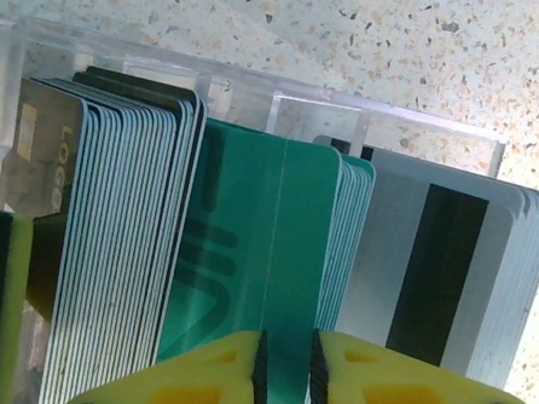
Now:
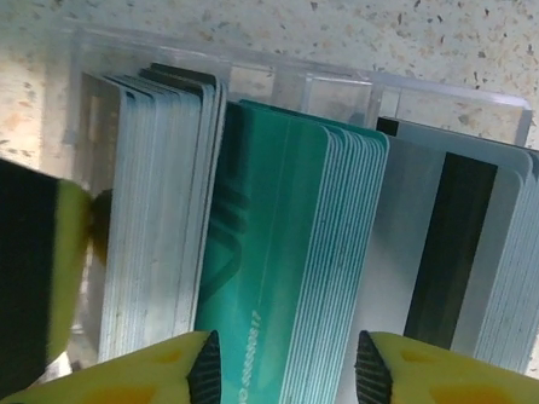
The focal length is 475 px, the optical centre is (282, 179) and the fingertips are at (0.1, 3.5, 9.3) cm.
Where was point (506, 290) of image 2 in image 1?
[493, 326]
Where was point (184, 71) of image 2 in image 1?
[141, 81]
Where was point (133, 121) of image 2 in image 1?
[95, 140]
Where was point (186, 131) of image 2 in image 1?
[158, 153]
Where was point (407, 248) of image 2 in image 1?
[385, 279]
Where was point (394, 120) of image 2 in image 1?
[369, 147]
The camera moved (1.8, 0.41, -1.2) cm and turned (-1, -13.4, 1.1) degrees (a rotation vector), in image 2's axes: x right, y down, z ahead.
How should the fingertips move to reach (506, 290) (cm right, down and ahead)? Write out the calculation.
Match in image 1: (493, 326)
Lens distortion: small
Corrected for the turn = (493, 326) rotated by (1, 13.4, -1.1) degrees = (646, 332)
Disparity in x = 646 - 506 = 140 px
Pixels from centre = 646 - 282 = 364 px
Depth = (focal length · move right - pixels from centre · move ahead) / disparity = (475 · 1.8 - 364 · (-1.2)) / 140 = (855 - (-436.8)) / 140 = 1291.8 / 140 = 9.2 cm
Right of the camera = (x - centre x) · depth / focal length = (506 - 282) · 9.2 / 475 = 4.3 cm
Down from the camera = (y - centre y) · depth / focal length = (290 - 179) · 9.2 / 475 = 2.1 cm
From the fingertips = (right, down, depth) - fingertips = (4.3, 2.1, 9.2) - (0.1, 3.5, 9.3) = (4.2, -1.4, -0.1) cm
Between the fingers? maybe
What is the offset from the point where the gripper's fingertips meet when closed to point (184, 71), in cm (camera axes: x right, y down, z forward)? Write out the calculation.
Match in image 1: (141, 81)
Lens distortion: small
Corrected for the turn = (141, 81) rotated by (1, 13.4, -1.1) degrees = (254, 78)
Disparity in x = 254 - 184 = 70 px
Pixels from centre = 254 - 282 = -28 px
Depth = (focal length · move right - pixels from centre · move ahead) / disparity = (475 · 1.8 - (-28) · (-1.2)) / 70 = (855 - 33.6) / 70 = 821.4 / 70 = 11.7 cm
Right of the camera = (x - centre x) · depth / focal length = (184 - 282) · 11.7 / 475 = -2.4 cm
Down from the camera = (y - centre y) · depth / focal length = (71 - 179) · 11.7 / 475 = -2.7 cm
From the fingertips = (right, down, depth) - fingertips = (-2.4, -2.7, 11.7) - (0.1, 3.5, 9.3) = (-2.5, -6.2, 2.4) cm
Between the fingers? no
